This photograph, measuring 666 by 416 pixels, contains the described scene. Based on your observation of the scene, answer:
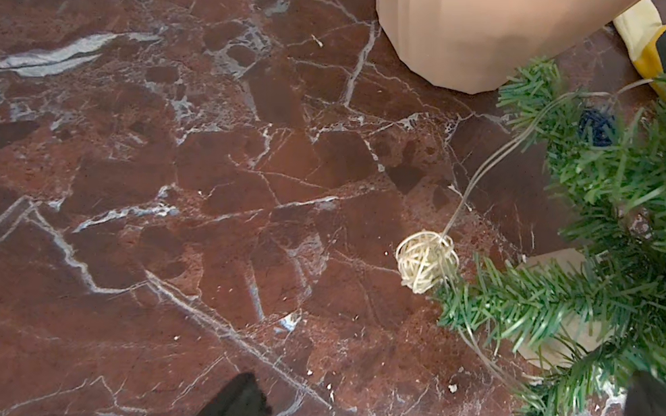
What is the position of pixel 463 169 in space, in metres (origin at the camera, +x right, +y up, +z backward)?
(0.111, 0.030, -0.369)

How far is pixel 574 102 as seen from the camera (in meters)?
0.214

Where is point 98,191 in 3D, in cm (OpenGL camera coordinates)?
(-14.0, 1.3, -32.9)

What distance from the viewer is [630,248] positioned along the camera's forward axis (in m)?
0.222

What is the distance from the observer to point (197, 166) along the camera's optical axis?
34.0 cm

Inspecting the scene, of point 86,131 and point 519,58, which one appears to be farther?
point 86,131

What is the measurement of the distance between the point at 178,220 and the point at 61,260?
6.3 cm

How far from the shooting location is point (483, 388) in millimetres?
337

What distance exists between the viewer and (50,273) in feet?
1.043

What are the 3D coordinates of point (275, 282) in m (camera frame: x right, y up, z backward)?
(-0.034, -0.045, -0.333)

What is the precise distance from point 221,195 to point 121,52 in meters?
0.118

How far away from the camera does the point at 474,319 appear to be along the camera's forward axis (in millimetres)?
218

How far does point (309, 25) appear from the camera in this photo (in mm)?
374

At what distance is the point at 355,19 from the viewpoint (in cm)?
38.2

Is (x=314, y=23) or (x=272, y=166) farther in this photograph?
(x=314, y=23)

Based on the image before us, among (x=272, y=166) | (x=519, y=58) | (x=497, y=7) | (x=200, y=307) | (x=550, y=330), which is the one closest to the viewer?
(x=550, y=330)

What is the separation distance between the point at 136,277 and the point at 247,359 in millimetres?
83

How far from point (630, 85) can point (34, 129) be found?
0.503 m

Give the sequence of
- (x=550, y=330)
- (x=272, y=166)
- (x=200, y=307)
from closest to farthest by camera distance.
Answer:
(x=550, y=330) < (x=200, y=307) < (x=272, y=166)

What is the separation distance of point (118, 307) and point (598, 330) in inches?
10.95

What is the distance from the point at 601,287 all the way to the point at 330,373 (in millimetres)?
185

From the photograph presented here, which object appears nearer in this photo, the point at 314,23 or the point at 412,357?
the point at 412,357

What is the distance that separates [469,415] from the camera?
332 mm
